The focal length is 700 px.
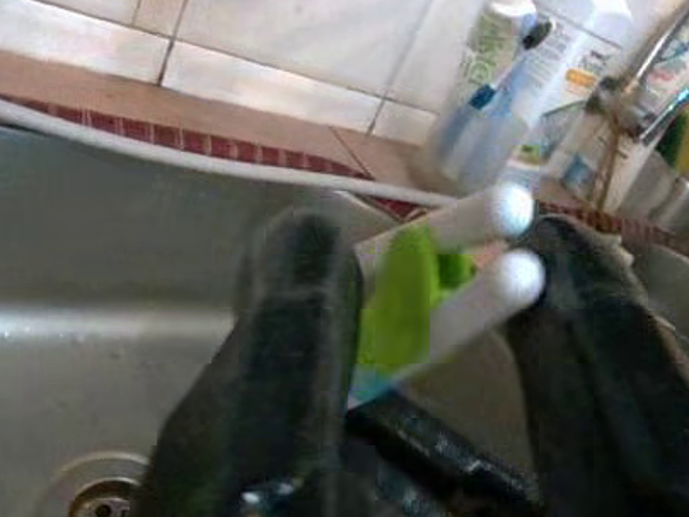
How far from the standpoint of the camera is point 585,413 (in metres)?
0.068

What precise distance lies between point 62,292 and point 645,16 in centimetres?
57.6

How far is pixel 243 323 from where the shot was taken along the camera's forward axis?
0.075 meters

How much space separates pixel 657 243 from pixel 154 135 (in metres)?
0.586

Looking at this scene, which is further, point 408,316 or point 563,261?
point 408,316

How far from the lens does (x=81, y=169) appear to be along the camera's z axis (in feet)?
1.336

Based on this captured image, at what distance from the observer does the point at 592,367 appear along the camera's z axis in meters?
0.069

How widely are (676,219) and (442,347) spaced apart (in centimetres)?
78.0

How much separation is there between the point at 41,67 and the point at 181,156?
0.350 feet

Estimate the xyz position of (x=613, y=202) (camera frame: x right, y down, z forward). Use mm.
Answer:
(285, -60, 711)

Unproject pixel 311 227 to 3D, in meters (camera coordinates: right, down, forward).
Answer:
(-0.005, -0.004, 0.095)

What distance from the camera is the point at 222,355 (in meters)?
0.072

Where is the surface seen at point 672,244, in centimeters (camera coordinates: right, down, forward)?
(38.2, -1.6, 77.7)

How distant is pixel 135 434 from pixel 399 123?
340 mm

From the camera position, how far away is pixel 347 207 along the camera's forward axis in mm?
499

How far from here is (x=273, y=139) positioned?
504mm

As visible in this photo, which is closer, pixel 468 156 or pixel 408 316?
pixel 408 316

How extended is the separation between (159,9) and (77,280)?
0.618 ft

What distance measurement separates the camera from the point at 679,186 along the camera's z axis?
76.0 cm

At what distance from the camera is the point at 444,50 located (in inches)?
23.03

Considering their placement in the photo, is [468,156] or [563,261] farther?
[468,156]

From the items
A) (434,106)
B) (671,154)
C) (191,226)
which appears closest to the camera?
(191,226)

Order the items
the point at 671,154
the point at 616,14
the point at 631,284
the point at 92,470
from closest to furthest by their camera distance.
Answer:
the point at 631,284, the point at 92,470, the point at 616,14, the point at 671,154
